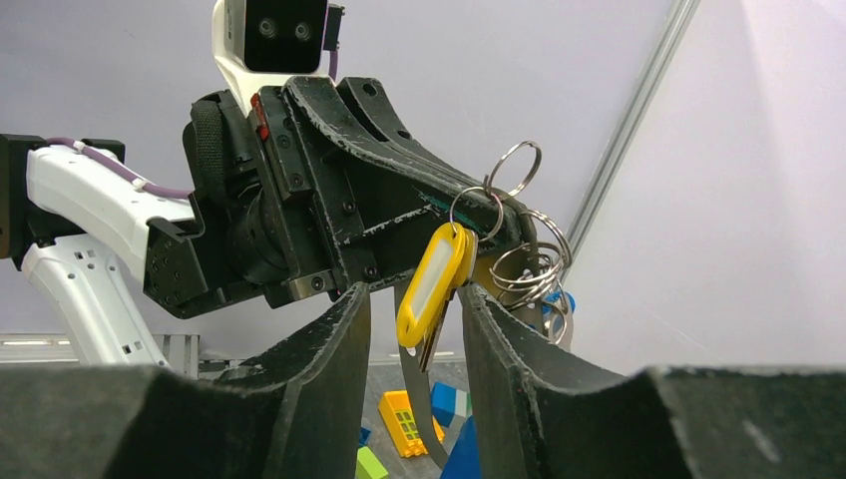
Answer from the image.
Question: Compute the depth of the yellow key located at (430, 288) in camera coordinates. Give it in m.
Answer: 0.147

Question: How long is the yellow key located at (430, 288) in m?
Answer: 0.047

